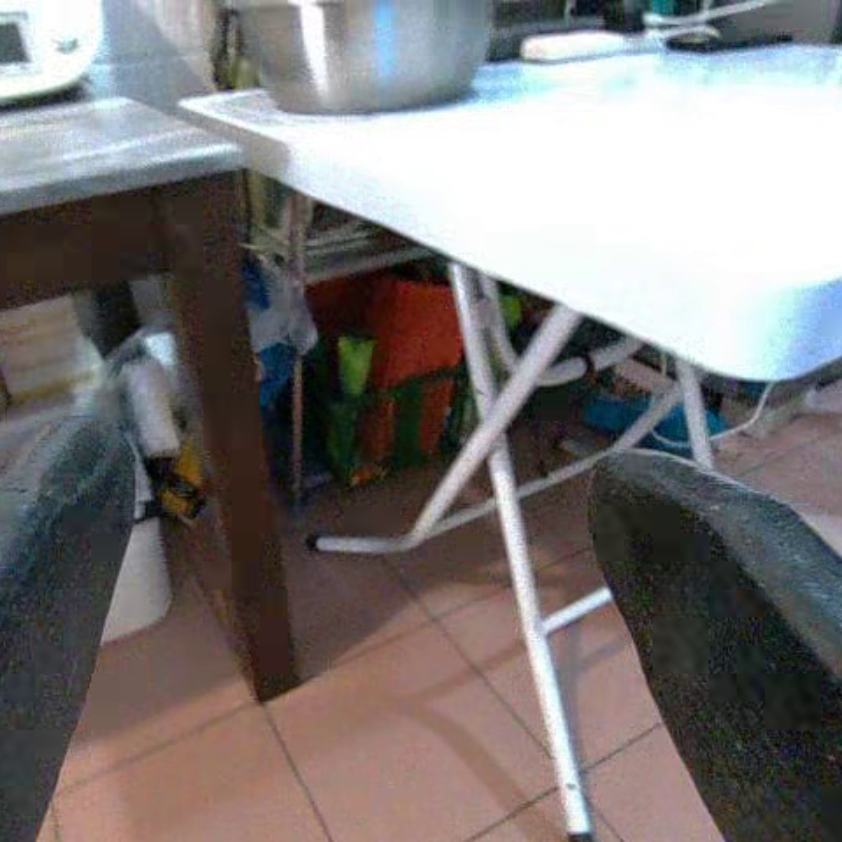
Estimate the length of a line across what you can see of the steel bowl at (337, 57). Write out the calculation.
Real size ≈ 21.8 cm
Endpoints: (253, 57), (485, 57)
Size in pixels = 485 - 253 = 232 px
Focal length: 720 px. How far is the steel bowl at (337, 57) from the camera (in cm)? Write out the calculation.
Depth = focal length · real size / size in pixels = 720 · 21.8 / 232 = 67.7 cm
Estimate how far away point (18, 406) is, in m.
1.084
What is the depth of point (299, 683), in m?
0.979
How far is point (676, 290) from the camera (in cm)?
27.5
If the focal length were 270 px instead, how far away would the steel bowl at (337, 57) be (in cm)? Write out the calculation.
Depth = focal length · real size / size in pixels = 270 · 21.8 / 232 = 25.4 cm
